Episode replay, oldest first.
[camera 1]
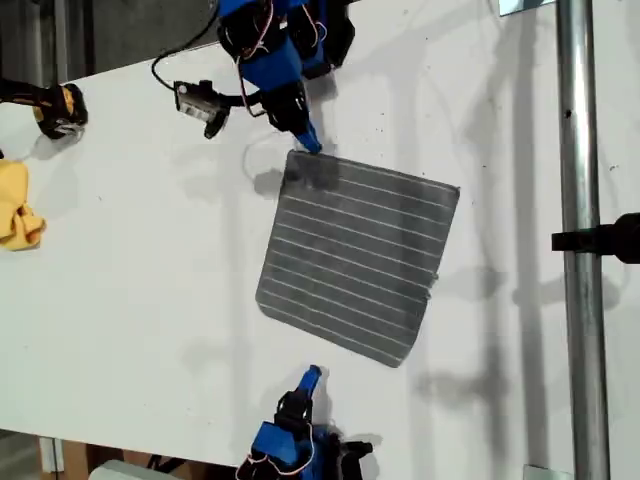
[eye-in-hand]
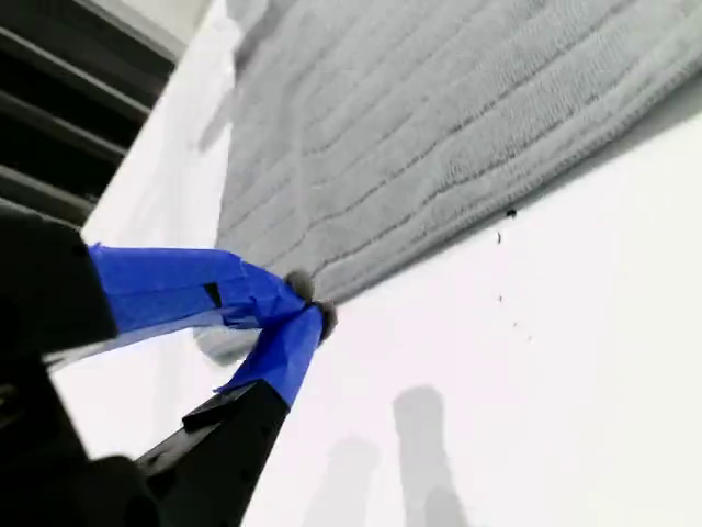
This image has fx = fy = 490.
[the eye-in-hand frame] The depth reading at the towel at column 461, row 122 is 19.1 cm.
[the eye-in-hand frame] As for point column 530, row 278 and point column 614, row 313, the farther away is point column 530, row 278.
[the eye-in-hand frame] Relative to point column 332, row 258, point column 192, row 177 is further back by 17.9 cm.
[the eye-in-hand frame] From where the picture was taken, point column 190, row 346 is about 28.7 cm away.
